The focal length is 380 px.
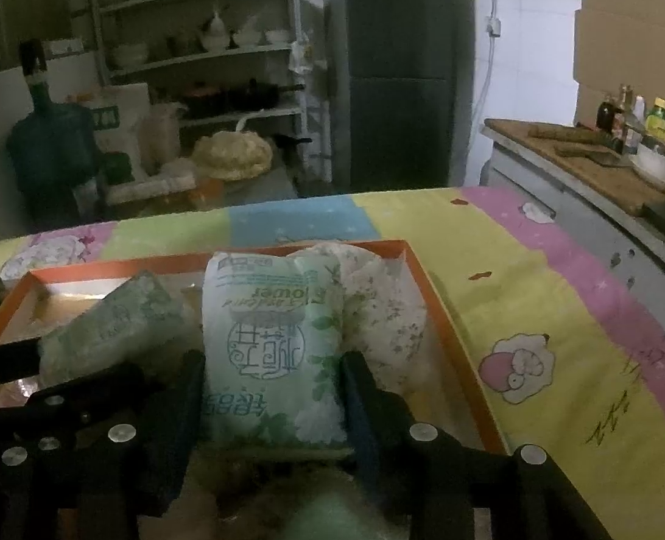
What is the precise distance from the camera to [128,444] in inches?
2.56

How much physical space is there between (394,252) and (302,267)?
0.139 meters

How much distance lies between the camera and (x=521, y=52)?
1.370 meters

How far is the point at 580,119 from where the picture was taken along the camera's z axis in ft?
3.779

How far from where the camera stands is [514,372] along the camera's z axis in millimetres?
204

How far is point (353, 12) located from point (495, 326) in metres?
1.691

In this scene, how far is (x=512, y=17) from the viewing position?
1325 millimetres

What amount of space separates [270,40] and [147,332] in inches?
74.34

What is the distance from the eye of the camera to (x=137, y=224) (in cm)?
36.0

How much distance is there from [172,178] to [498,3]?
1.719 m

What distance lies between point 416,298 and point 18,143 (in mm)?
1036

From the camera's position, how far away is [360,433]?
0.088 m

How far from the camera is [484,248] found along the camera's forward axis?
1.045 feet

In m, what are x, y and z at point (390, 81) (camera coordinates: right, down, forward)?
(0.309, -0.920, 1.671)

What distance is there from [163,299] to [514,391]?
0.196 metres

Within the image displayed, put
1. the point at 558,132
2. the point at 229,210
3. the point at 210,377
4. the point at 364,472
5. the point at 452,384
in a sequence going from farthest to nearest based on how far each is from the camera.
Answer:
the point at 558,132
the point at 229,210
the point at 452,384
the point at 210,377
the point at 364,472

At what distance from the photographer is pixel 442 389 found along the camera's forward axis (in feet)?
0.626

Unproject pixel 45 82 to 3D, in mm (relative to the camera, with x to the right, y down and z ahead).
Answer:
(-731, -499, 673)

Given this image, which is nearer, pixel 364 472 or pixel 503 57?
pixel 364 472

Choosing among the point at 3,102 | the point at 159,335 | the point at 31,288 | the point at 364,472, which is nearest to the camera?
the point at 364,472

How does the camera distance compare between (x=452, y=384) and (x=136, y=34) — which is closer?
(x=452, y=384)

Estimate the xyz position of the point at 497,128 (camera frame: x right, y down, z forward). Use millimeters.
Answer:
(490, -401, 960)

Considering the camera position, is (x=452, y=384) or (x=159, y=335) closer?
(x=159, y=335)
